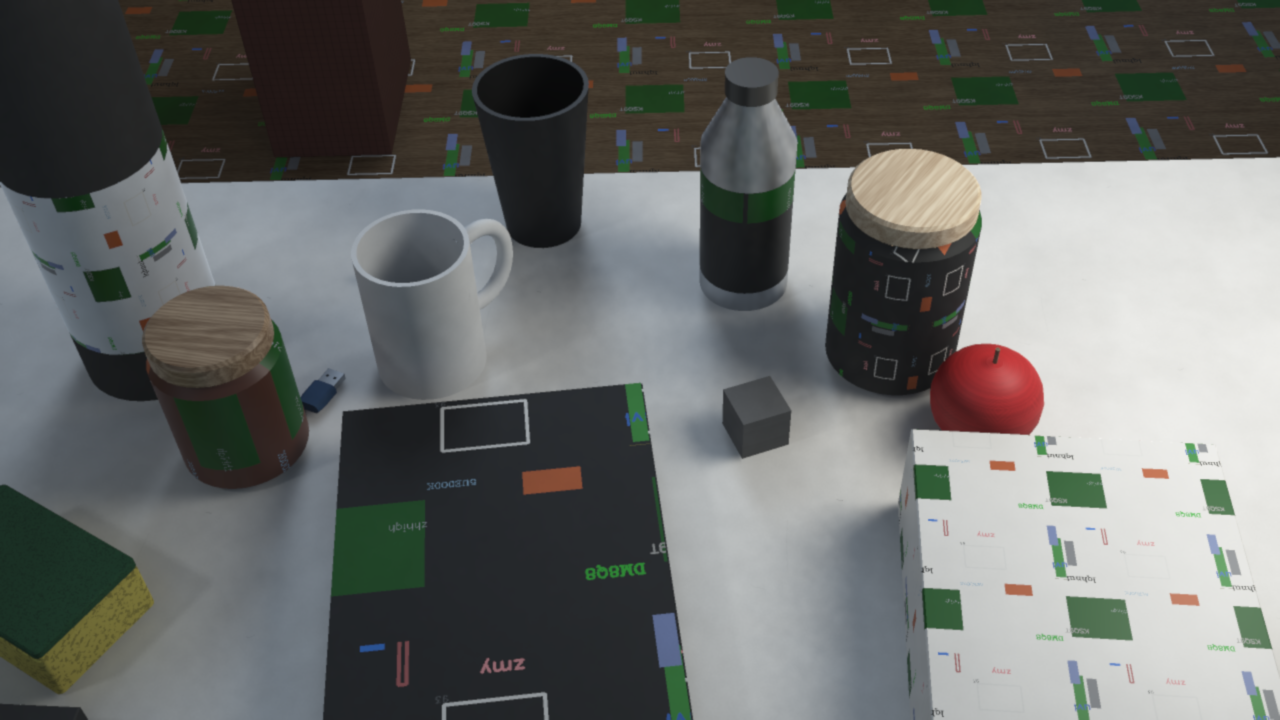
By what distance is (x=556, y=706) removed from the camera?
0.61m

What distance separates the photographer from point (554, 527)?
2.255 ft

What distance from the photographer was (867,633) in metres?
0.68

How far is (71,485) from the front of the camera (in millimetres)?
758

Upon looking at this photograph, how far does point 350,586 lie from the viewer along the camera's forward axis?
665mm

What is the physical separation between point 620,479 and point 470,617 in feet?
0.36

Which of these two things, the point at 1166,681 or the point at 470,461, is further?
the point at 470,461

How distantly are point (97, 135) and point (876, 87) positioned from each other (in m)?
1.64

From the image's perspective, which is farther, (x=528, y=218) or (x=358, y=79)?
(x=358, y=79)

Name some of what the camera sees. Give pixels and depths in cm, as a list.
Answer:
- sponge (61, 593): 65.9 cm
- cup (535, 145): 82.0 cm

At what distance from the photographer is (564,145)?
32.66 inches

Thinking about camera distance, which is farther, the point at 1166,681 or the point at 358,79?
the point at 358,79

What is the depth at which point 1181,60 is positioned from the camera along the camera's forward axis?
217.6cm

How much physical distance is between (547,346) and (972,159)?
1.34m

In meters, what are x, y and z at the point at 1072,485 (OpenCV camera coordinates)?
(0.214, 0.062, 0.661)

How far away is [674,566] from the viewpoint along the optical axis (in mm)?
709

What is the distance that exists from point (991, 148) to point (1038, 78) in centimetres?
21.2

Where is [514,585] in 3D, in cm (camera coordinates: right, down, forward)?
(-6.2, 11.2, 66.3)
